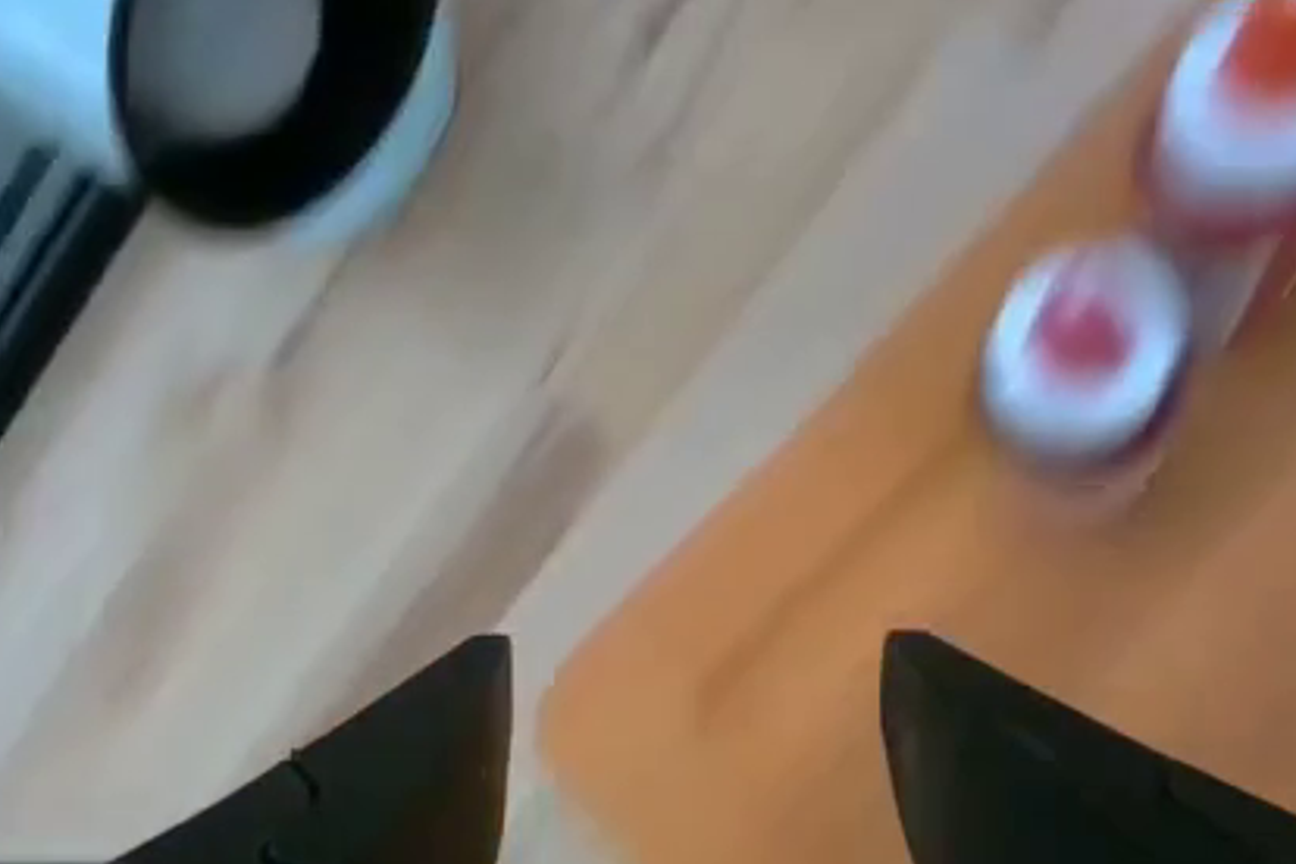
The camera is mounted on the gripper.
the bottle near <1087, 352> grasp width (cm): 3
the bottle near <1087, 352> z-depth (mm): 153
